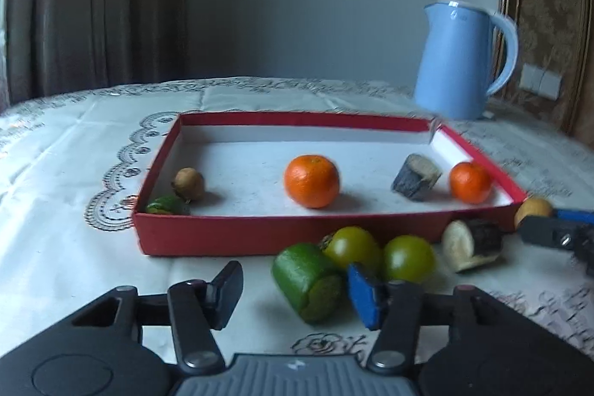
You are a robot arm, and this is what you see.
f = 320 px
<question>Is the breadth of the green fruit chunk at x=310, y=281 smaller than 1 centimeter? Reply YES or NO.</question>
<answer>NO</answer>
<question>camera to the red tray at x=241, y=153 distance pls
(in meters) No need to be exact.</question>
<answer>0.32</answer>
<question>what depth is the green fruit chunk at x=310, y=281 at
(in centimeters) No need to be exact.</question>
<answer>15</answer>
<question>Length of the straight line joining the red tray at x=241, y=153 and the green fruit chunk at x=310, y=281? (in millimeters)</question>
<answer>205</answer>
